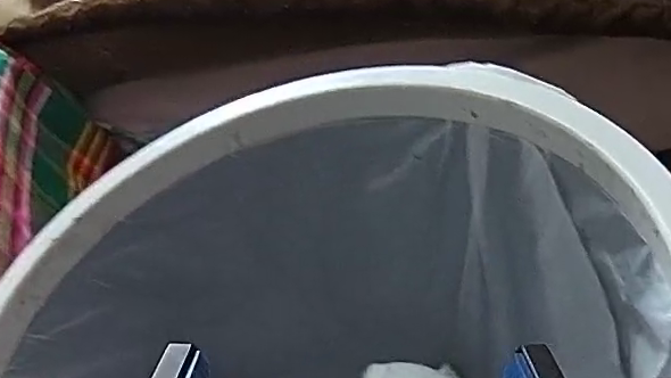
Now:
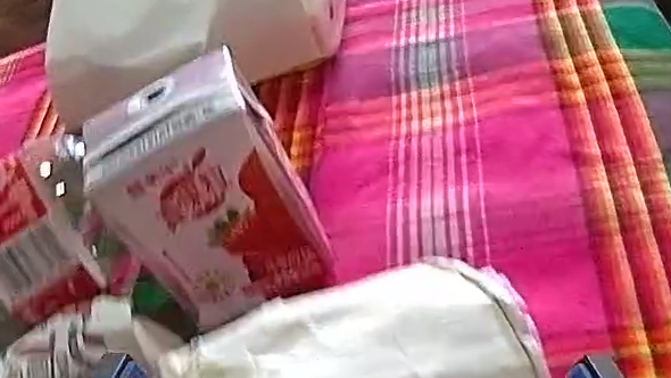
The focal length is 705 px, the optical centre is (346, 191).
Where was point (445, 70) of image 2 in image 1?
out of view
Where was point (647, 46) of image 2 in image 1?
out of view
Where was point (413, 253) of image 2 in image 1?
out of view
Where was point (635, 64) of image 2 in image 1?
out of view
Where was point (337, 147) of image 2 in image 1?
out of view
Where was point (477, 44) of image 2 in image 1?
out of view
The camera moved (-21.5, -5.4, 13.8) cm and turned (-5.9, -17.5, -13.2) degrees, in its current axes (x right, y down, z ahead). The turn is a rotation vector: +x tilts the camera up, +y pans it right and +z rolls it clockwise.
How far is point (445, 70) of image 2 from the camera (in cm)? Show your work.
In image 1: out of view, so can't triangulate
Depth: about 28.6 cm
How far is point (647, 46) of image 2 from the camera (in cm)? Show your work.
In image 1: out of view, so can't triangulate
Depth: about 26.4 cm
